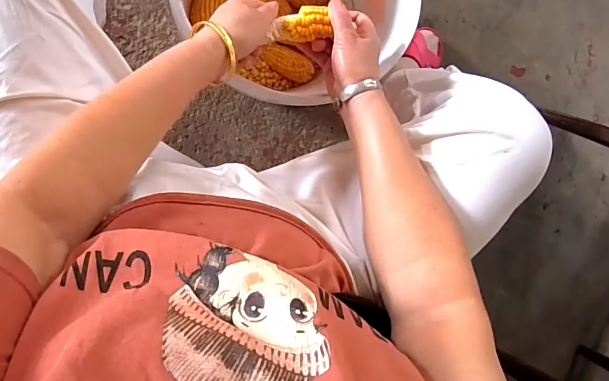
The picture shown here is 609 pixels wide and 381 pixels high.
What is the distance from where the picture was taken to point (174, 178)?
0.353 m

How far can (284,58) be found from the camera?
709 mm

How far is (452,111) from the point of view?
47.2 cm

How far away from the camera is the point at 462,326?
323 mm

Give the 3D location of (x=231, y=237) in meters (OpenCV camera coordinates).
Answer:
(-0.055, 0.035, 0.315)

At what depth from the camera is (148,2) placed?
72.7 cm

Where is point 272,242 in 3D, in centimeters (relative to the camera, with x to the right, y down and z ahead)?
(-2.5, 4.0, 33.1)

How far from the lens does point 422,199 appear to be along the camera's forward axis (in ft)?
1.276

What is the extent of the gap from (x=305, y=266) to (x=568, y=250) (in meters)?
1.202

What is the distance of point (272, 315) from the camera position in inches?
9.16

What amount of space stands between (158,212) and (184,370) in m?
0.156

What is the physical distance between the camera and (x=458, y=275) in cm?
35.1

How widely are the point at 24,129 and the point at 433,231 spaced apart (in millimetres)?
389

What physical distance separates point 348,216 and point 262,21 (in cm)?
21.6

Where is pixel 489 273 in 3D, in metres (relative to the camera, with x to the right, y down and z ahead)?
(0.531, 0.216, 1.120)

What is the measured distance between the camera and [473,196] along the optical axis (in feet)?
1.375

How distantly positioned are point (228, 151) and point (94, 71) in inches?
17.81
